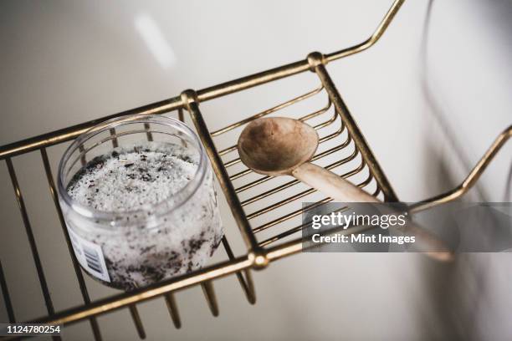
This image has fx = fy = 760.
> How wide should I open the fingers to get around the glass jar at (140, 201)?
85 millimeters
> Roughly how long would you say the spoon handle at (361, 195) is?
100 millimeters
> Tell me the distance from the camera to the spoon handle at (361, 195).
423 millimeters
> Estimate the physical length of the jar rim at (145, 207) from the picture.
81 millimeters
